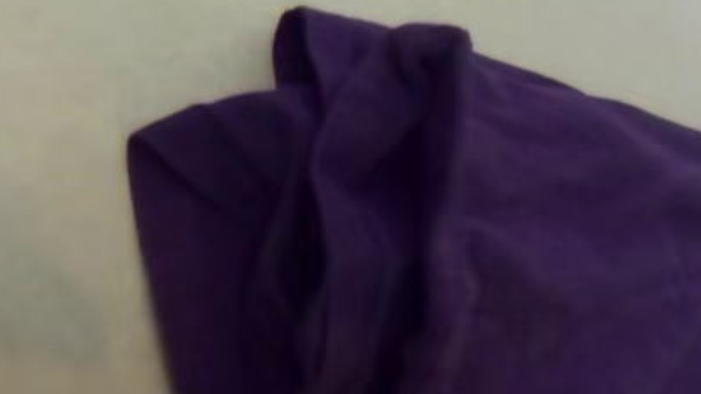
Compare the depth of pixel column 550, row 211 and pixel column 323, row 271; which is closer to the camera?
a) pixel column 550, row 211
b) pixel column 323, row 271
b) pixel column 323, row 271
Compare the depth of pixel column 583, row 393 and pixel column 122, row 286; which is closer to the camera?
a) pixel column 122, row 286
b) pixel column 583, row 393
a) pixel column 122, row 286
Compare the depth of pixel column 668, row 393 and pixel column 204, row 23; which is closer to the camera?
a) pixel column 204, row 23
b) pixel column 668, row 393
a) pixel column 204, row 23
Are the camera and pixel column 176, row 89 separated by more than 3 inches?
a) Yes
b) No
a) Yes
Estimate, in the real 3D scene, the distance from pixel column 176, row 89 to pixel column 550, row 211.
a) 4.8 inches
b) 2.1 inches
c) 3.2 inches
a) 4.8 inches
